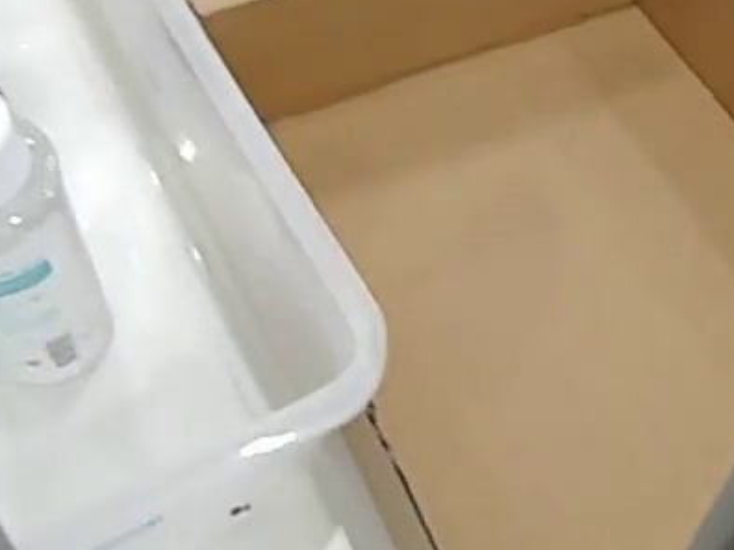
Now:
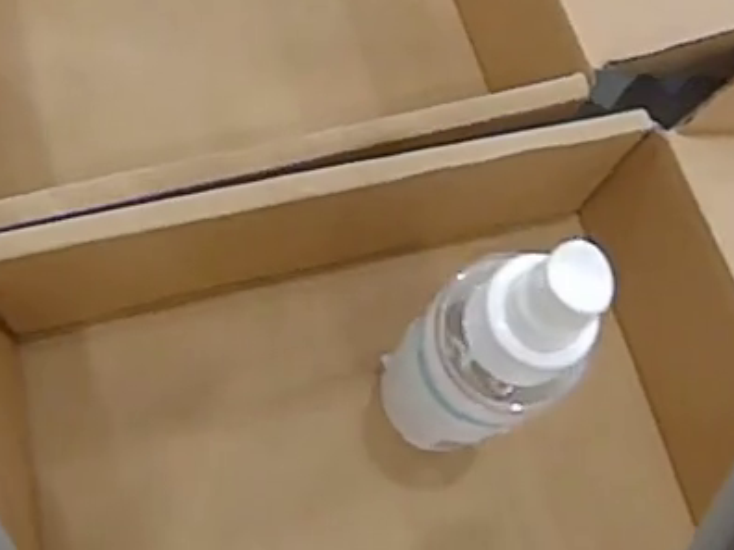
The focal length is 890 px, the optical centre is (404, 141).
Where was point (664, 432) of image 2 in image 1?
out of view
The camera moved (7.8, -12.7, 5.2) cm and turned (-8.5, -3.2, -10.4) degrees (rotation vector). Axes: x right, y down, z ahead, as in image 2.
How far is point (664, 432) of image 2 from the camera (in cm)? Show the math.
Same point in image 1: out of view, so can't triangulate
Estimated depth: about 30.6 cm
